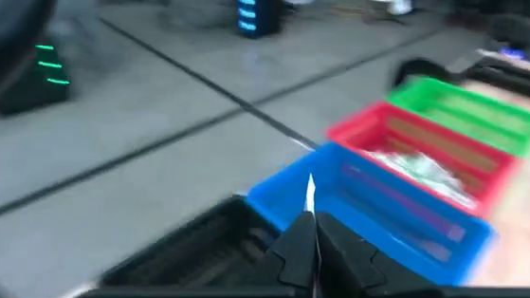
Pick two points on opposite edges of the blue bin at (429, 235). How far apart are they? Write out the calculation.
Actual size ≈ 15.4 cm
Edges: (278, 172), (471, 265)
Apparent size = √((471 - 278)² + (265 - 172)²) = 214 px
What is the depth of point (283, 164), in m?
1.752
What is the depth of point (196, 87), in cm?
247.4
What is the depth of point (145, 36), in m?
3.381
